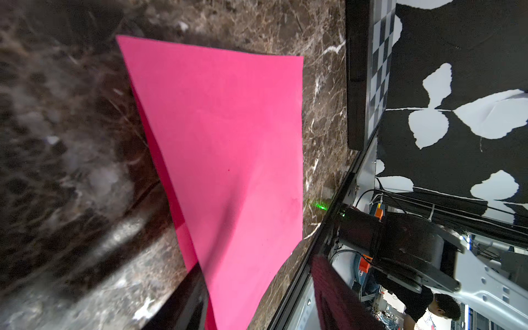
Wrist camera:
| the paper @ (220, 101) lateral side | Left. |
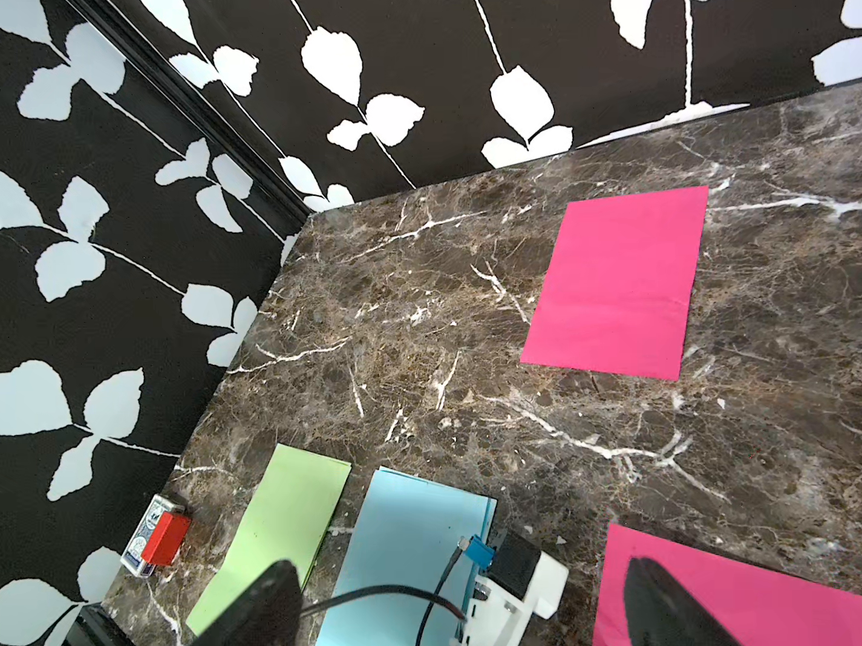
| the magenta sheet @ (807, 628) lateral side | Right. |
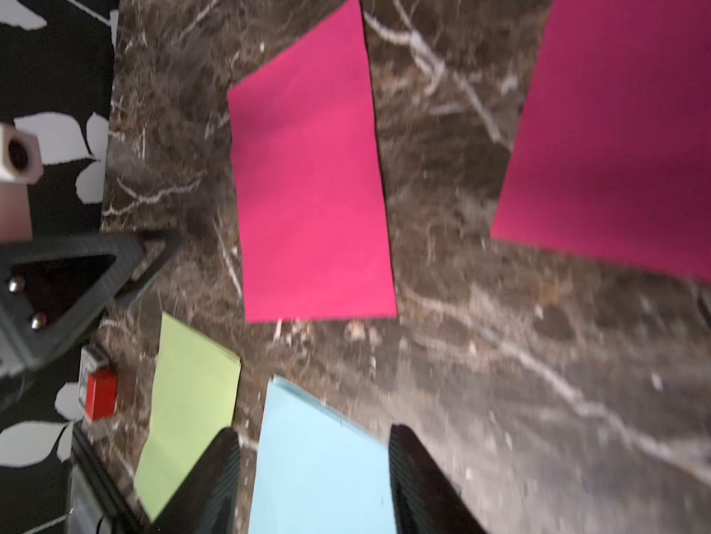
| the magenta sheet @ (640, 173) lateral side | Right. |
